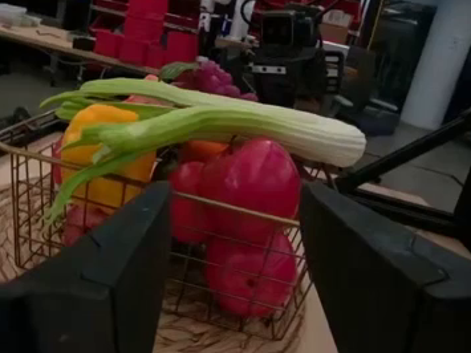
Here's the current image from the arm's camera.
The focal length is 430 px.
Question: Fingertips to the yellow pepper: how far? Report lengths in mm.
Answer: 231

